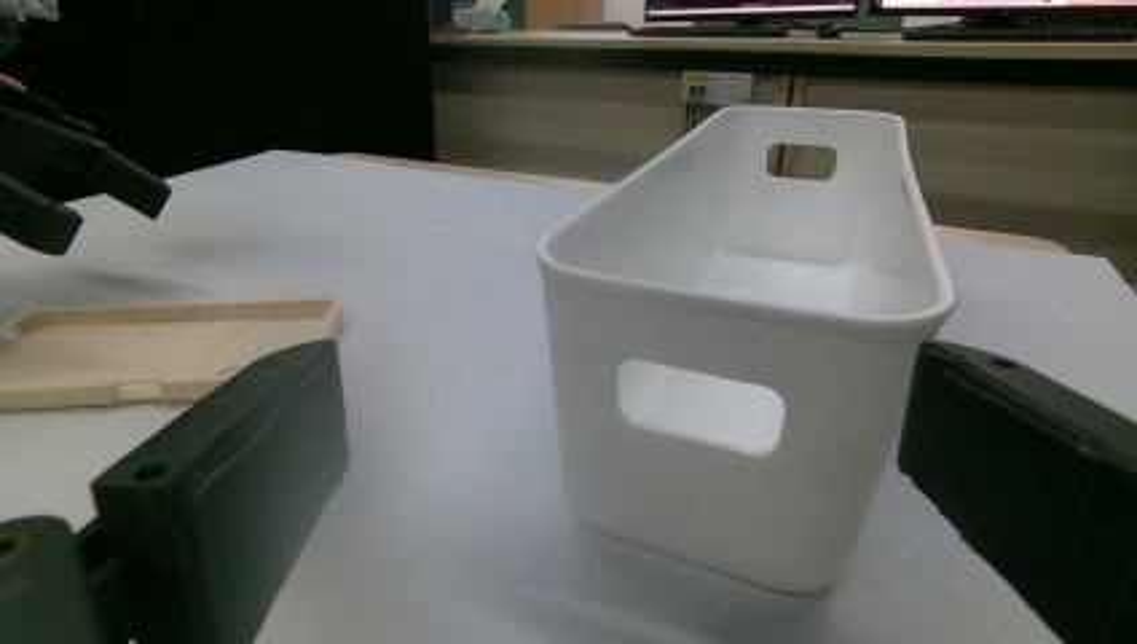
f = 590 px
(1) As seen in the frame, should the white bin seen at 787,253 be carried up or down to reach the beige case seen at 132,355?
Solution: down
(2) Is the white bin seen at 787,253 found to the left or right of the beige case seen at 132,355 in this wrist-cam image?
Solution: right
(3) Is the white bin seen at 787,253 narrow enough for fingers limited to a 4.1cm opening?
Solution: no
